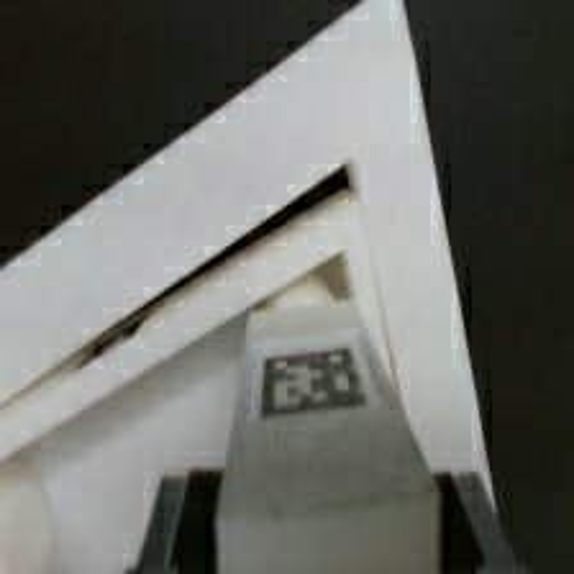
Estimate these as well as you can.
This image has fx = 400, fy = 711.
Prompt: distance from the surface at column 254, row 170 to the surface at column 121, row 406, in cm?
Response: 7.4 centimetres or so.

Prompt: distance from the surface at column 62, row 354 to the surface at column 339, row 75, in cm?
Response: 8.9 centimetres or so.

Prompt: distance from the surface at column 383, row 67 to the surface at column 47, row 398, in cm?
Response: 10.6 centimetres or so.

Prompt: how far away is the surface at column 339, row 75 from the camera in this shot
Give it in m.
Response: I'd estimate 0.104 metres.

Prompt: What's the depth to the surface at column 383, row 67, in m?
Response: 0.104 metres from the camera.

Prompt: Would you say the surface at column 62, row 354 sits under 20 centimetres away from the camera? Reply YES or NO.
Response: YES

